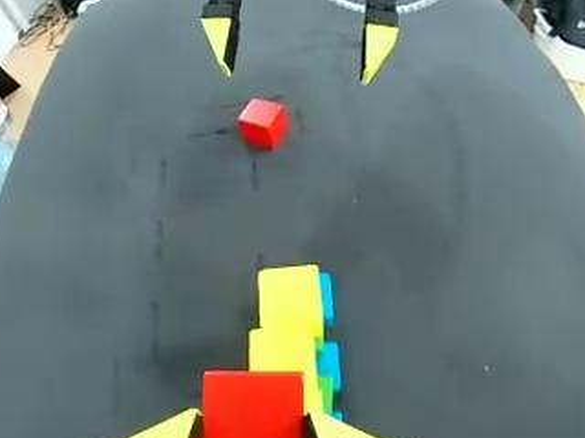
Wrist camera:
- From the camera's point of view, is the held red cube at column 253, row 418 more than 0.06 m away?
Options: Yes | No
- Yes
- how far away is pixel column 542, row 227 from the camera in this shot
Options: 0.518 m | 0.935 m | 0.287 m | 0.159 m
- 0.287 m
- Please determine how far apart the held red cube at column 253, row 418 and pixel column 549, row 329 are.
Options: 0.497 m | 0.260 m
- 0.260 m
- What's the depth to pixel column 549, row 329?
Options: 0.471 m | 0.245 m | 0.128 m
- 0.245 m
